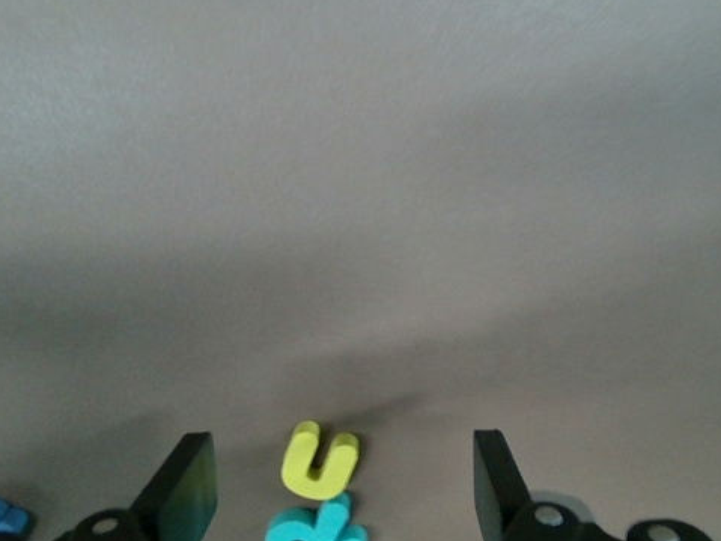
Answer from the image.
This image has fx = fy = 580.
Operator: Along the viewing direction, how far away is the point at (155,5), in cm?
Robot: Its depth is about 17.7 cm.
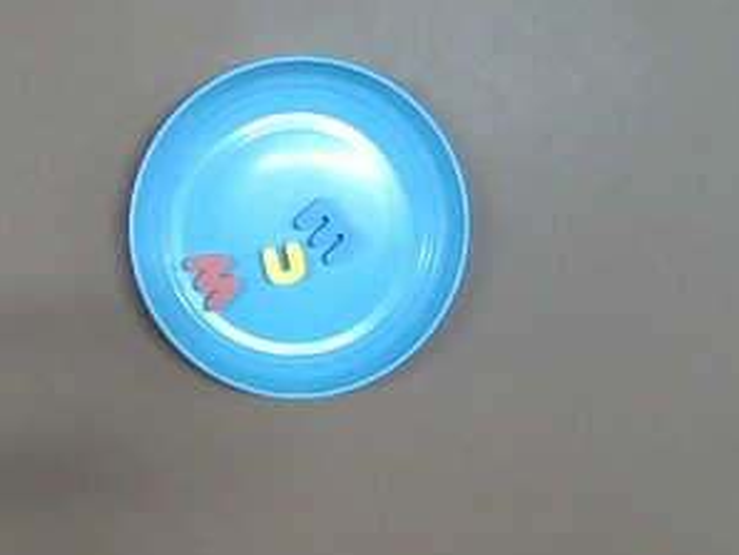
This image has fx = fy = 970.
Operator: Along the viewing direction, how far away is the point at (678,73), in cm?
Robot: Its depth is about 61.0 cm.
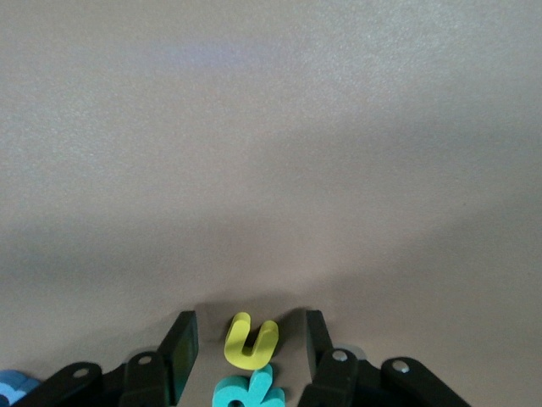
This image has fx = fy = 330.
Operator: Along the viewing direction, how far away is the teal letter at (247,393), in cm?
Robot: Its depth is about 16.1 cm.
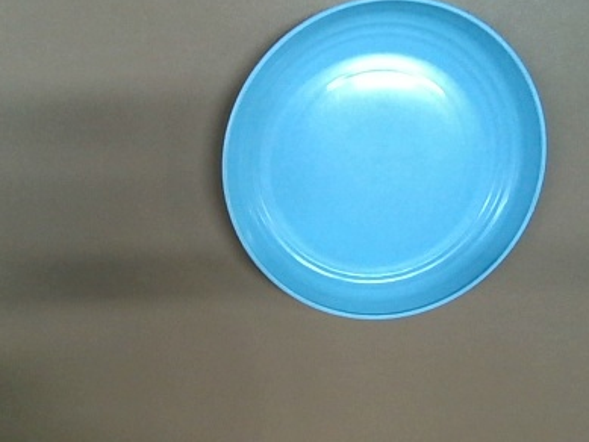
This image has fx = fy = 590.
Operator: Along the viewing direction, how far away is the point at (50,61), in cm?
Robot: Its depth is about 35.7 cm.
